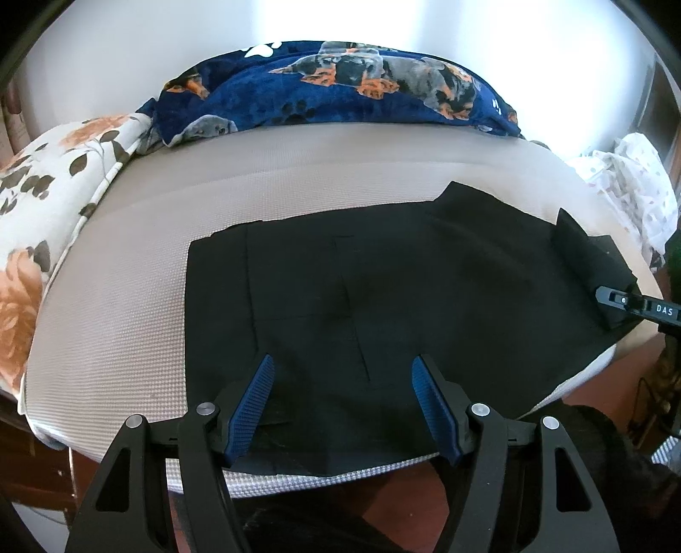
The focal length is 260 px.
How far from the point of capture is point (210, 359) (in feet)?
0.45

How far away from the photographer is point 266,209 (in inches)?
10.24

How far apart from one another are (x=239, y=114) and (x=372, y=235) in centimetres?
36.7

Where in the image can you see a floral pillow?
[43,204]

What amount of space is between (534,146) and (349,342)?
81.4 cm

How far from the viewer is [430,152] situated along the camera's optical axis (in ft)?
1.22

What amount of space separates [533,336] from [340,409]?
0.544ft

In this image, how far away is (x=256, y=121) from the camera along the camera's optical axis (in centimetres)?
38.1

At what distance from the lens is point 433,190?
30.0cm

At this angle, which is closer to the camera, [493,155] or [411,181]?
[411,181]

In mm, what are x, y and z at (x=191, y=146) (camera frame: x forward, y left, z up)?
(364, 272, 255)

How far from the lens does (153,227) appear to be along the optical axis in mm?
240

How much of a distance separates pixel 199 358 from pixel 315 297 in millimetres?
84

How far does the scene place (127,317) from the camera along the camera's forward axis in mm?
175

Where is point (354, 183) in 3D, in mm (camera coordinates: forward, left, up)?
(293, -15, 122)

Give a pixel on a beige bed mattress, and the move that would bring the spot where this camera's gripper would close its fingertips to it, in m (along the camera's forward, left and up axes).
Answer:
(127,306), offset (0.051, 0.199, 0.016)

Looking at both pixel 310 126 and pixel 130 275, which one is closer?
pixel 130 275

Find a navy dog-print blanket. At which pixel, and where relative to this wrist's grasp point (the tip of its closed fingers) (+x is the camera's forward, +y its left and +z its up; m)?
[340,85], offset (0.238, 0.001, 0.398)

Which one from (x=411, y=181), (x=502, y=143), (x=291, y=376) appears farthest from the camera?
(x=502, y=143)

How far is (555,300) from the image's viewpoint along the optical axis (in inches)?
7.66
